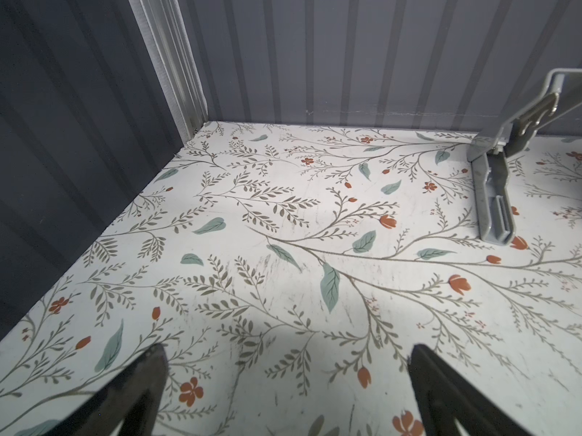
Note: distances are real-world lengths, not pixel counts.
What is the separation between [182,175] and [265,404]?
254mm

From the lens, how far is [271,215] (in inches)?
9.85

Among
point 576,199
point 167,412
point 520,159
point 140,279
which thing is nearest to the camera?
point 167,412

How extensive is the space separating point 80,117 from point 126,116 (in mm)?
60

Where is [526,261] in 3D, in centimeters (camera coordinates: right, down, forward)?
(18.7, 3.2, 19.5)

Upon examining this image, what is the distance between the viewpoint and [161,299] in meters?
0.195

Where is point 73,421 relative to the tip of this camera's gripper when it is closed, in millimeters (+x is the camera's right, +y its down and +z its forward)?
(-53, -4, -36)

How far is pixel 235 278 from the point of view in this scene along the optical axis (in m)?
0.203

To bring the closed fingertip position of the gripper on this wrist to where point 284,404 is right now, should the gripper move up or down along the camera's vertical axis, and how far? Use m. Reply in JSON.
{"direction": "down", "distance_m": 0.052}

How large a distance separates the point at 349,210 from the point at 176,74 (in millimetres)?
345

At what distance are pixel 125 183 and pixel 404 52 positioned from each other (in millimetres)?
410

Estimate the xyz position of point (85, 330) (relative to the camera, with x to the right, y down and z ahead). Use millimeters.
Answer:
(-154, 79, 182)

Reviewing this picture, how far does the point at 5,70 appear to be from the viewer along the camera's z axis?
0.210 meters

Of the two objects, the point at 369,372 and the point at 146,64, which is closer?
the point at 369,372

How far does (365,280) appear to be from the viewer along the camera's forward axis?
0.194m

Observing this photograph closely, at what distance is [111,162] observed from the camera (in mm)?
312

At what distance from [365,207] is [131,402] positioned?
0.223m

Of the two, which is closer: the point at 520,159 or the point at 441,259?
the point at 441,259

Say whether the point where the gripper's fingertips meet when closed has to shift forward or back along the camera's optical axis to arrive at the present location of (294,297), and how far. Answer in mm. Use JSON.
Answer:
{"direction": "forward", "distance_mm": 93}

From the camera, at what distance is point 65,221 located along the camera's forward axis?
0.267 m

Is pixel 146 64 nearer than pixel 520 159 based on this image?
No

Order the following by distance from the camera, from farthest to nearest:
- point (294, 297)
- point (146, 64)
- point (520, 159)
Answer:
1. point (146, 64)
2. point (520, 159)
3. point (294, 297)

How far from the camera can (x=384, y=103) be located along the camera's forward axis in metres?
0.370

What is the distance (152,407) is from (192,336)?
9.3cm

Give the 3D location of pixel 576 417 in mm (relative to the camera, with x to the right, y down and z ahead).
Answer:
(153, 100, 131)

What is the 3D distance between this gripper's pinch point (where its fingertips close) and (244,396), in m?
0.078

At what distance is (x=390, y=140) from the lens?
1.078 ft
